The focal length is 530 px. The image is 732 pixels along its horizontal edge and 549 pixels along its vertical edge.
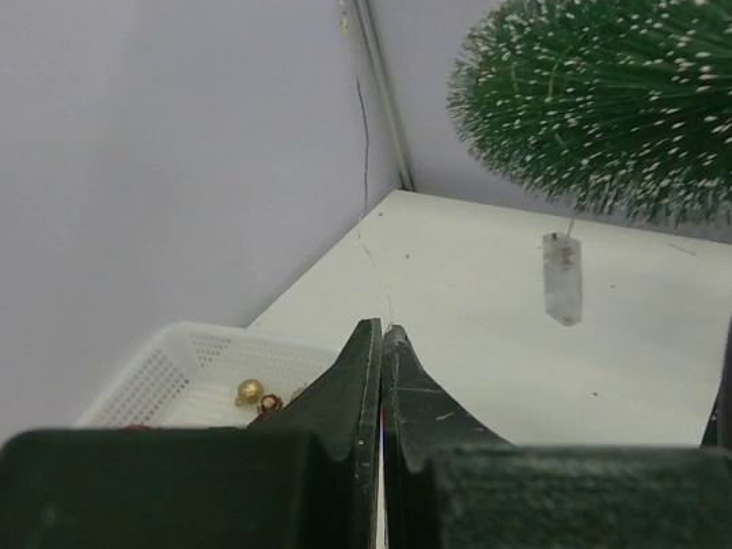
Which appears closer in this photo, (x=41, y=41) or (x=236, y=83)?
(x=41, y=41)

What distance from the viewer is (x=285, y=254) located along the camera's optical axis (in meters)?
1.011

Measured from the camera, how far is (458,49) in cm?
94.5

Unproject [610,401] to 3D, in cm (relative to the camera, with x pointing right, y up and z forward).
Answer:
(30.6, -15.9, 65.5)

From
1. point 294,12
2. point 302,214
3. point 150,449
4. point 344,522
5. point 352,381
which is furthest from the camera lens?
point 302,214

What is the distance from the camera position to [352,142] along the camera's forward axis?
42.62 inches

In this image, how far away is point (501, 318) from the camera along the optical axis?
0.815 m

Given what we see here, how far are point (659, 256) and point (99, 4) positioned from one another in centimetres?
87.6

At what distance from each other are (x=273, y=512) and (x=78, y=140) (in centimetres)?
78.1

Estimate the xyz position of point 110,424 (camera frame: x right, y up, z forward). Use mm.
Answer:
(-369, -217, 770)

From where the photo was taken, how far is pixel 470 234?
1.005m

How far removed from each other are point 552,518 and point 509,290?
2.818ft

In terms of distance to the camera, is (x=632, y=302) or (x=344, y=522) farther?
(x=632, y=302)

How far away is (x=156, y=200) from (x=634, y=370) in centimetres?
71.0

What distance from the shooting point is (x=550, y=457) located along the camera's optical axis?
33mm

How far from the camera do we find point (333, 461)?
1.62 inches

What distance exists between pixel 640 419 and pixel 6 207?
2.656ft

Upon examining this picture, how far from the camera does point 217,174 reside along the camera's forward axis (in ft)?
2.827

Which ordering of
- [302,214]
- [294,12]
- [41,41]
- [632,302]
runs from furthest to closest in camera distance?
[302,214] > [294,12] > [632,302] > [41,41]

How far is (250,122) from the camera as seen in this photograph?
0.885 meters

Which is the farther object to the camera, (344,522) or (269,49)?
(269,49)

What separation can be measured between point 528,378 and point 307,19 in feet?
2.309

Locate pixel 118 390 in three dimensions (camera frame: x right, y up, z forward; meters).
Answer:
(-0.362, -0.170, 0.781)
